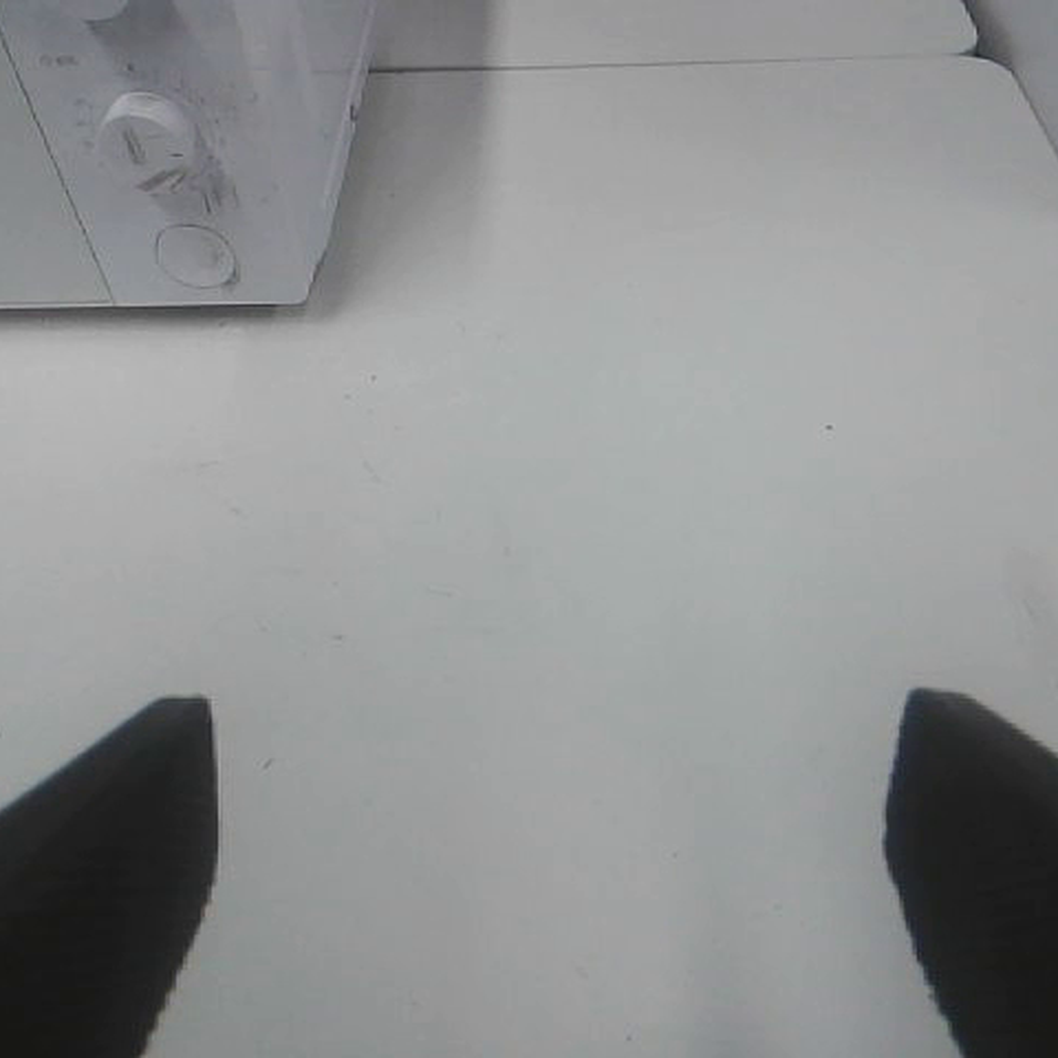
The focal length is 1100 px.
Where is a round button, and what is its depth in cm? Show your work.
Pixel: (192, 254)
Edges: (157, 256), (234, 256)
Span in the image = 234 - 157 = 77 px
Physical span ~ 3.5 cm
Distance from the camera = focal length * physical span / span in the image = 1100 * 3.5 / 77 = 50.0 cm
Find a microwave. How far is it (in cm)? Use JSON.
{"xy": [56, 153], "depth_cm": 46.3}
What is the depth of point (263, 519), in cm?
45.9
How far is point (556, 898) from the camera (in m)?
0.353
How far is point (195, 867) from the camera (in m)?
0.111
